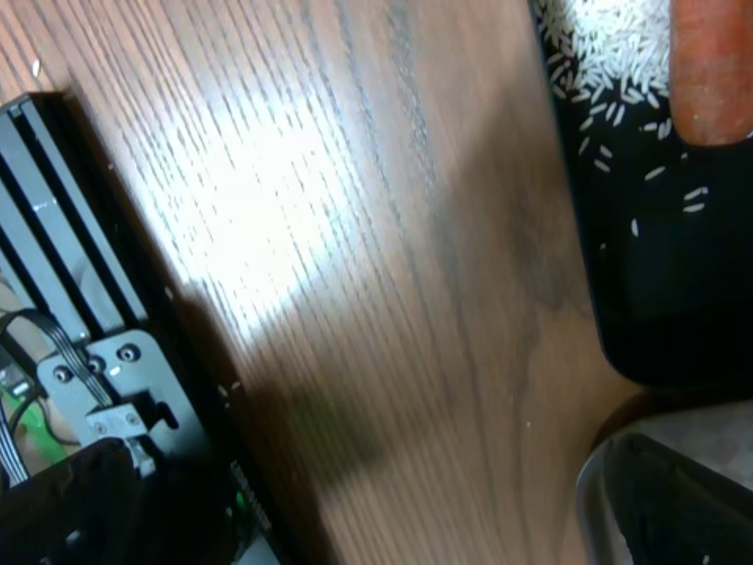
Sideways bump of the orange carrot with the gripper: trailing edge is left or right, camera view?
left
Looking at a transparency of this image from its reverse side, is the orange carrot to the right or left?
left
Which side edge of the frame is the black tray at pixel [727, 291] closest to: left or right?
right
